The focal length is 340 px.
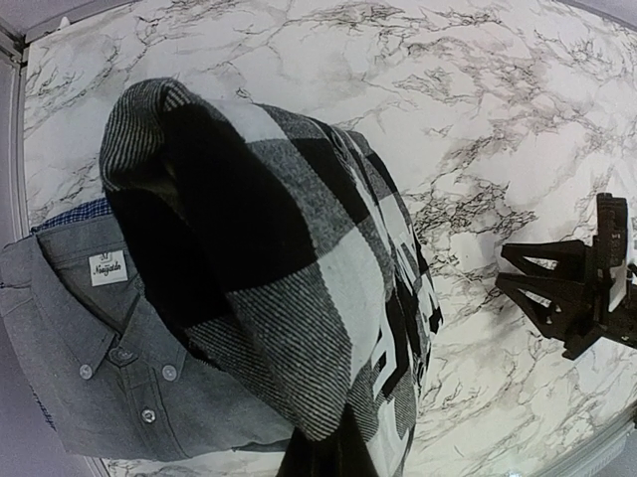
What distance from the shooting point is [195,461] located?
11.34 inches

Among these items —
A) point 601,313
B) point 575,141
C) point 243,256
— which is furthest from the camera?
point 575,141

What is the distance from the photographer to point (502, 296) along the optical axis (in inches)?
12.96

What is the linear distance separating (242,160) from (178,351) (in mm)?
194

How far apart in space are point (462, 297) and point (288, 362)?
29.4 cm

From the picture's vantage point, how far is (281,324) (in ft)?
0.229

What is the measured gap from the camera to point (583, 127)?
0.345m

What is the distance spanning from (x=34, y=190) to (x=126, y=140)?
1.048ft

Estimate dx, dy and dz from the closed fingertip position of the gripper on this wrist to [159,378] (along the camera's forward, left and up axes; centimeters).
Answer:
(13.8, 13.2, -5.2)

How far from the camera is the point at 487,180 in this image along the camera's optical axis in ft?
1.056

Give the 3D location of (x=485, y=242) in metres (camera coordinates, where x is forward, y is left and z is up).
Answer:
(0.324, -0.167, 0.002)

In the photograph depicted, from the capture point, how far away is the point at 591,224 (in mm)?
350

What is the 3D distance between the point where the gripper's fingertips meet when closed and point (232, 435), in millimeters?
190

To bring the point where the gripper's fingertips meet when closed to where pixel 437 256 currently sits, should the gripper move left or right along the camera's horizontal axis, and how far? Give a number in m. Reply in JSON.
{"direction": "right", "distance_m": 0.109}

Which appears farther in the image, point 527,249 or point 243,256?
point 527,249

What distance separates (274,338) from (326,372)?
0.015 metres

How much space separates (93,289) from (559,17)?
0.667 m

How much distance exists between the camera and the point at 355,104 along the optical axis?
299 millimetres

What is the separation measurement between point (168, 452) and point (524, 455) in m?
0.445

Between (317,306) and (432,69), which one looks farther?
(432,69)

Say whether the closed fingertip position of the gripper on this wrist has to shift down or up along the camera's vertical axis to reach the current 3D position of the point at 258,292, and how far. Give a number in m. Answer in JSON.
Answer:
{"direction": "up", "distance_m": 0.043}

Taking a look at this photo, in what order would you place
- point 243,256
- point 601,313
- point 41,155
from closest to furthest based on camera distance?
point 243,256
point 601,313
point 41,155

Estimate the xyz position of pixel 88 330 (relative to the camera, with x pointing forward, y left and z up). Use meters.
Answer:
(0.209, 0.183, -0.066)

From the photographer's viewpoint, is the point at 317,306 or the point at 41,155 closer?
the point at 317,306

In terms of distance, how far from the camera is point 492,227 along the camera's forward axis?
324mm

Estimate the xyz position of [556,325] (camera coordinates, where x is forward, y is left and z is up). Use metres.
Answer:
(0.247, -0.209, -0.072)

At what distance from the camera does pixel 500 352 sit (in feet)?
1.089
